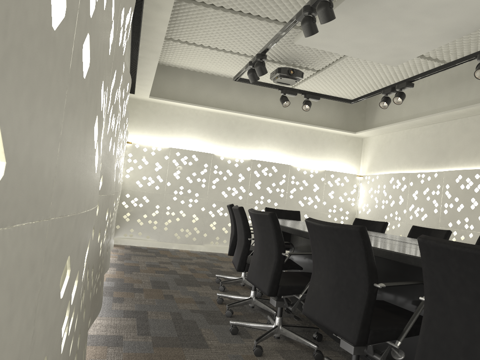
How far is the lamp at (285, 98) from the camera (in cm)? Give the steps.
Endpoints: (286, 89), (286, 107)
Real size ≈ 19.4 cm
Size in the image = 107 - 89 = 18 px
Focal length ≈ 420 px
Distance from the camera = focal length * real size / size in the image = 420 * 19.4 / 18 = 452.7 cm
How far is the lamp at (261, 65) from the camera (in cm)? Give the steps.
Endpoints: (260, 53), (261, 76)
Real size ≈ 20.4 cm
Size in the image = sqrt((261 - 260)^2 + (76 - 53)^2) = 23 px
Distance from the camera = focal length * real size / size in the image = 420 * 20.4 / 23 = 372.5 cm
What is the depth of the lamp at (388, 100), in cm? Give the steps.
Endpoints: (394, 87), (381, 108)
Real size ≈ 24.7 cm
Size in the image = sqrt((394 - 381)^2 + (108 - 87)^2) = 25 px
Distance from the camera = focal length * real size / size in the image = 420 * 24.7 / 25 = 415.0 cm
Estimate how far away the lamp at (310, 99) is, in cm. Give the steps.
Endpoints: (310, 94), (306, 111)
Real size ≈ 19.7 cm
Size in the image = sqrt((310 - 306)^2 + (111 - 94)^2) = 17 px
Distance from the camera = focal length * real size / size in the image = 420 * 19.7 / 17 = 486.7 cm
